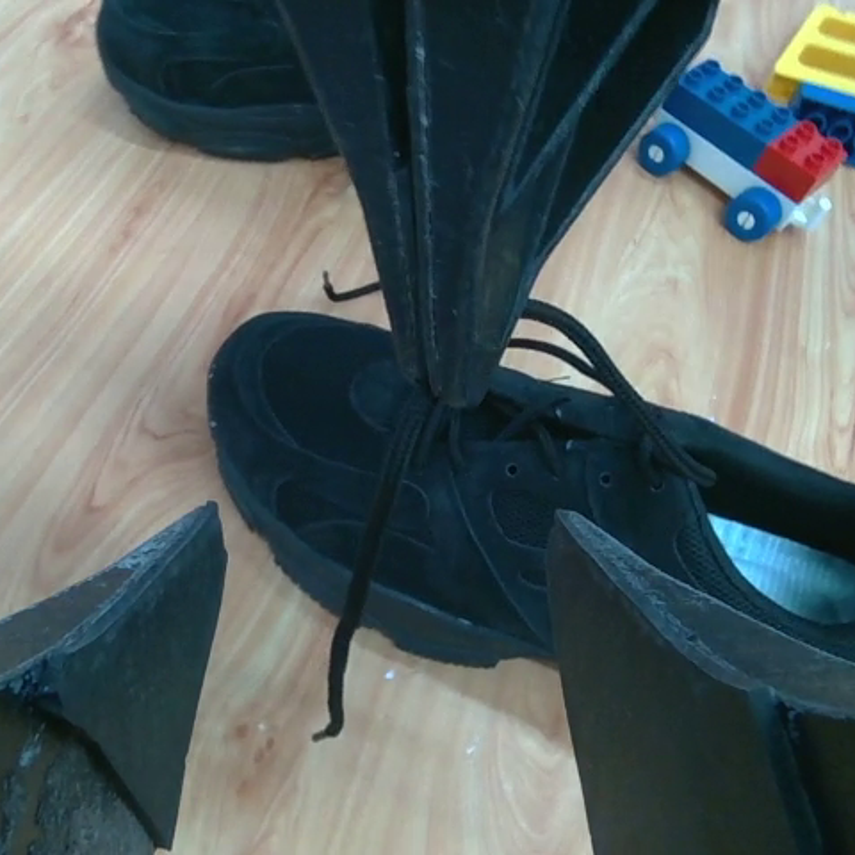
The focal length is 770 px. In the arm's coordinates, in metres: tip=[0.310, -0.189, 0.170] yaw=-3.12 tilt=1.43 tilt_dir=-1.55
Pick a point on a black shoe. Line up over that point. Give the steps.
Black shoe: pixel (198, 54)
Where the gripper would land: (368, 702)
Offset right in the picture ≈ -0.095 m
Offset up in the picture ≈ 0.297 m
Picture right, in the arm's axes = (cos(yaw), sin(yaw)) = (cos(-3.12), sin(-3.12)) = (-1.000, -0.022)
Picture up, in the arm's axes = (-sin(yaw), cos(yaw)) = (0.022, -1.000)
Move = offset right · picture right + offset up · picture up = -0.095 · (-1.000, -0.022) + 0.297 · (0.022, -1.000) = (0.102, -0.295) m
Goal = tip + move = (0.310, -0.189) + (0.102, -0.295) = (0.412, -0.484) m
Distance to move = √(0.102² + (-0.295)²) = 0.312 m
Lined up already (within 0.02 m)? 0.312 ≥ 0.02, so no
